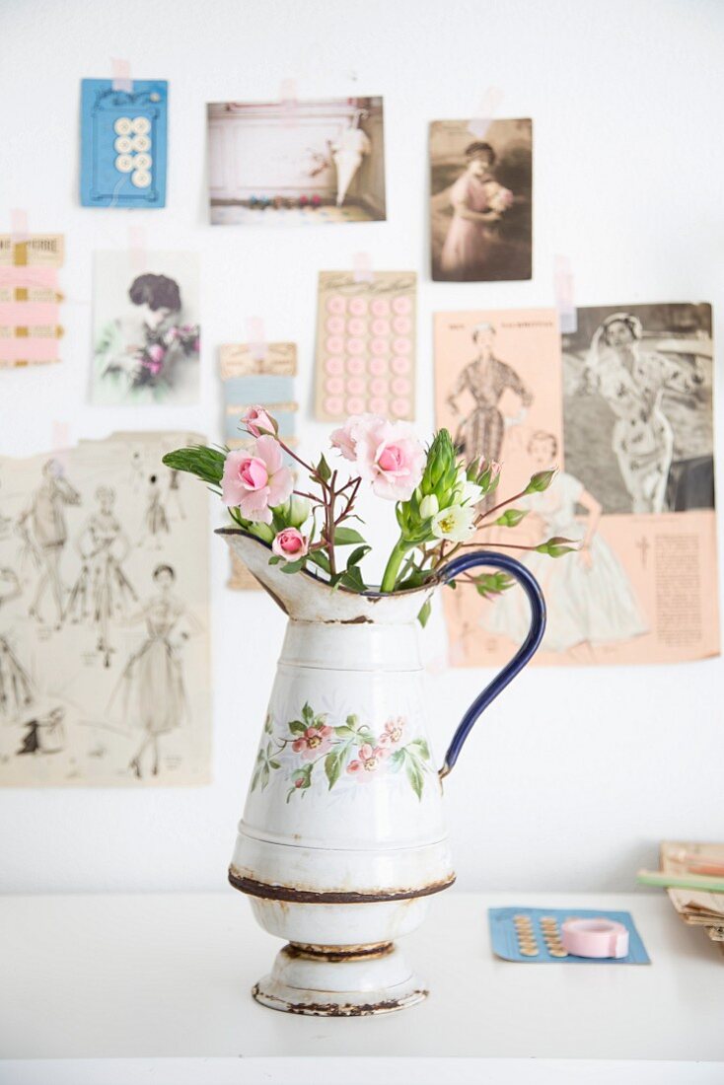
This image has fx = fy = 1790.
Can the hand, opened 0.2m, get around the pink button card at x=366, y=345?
yes

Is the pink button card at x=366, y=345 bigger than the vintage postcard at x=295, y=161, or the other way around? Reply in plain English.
Of the pink button card at x=366, y=345 and the vintage postcard at x=295, y=161, the bigger one in real life is the vintage postcard.

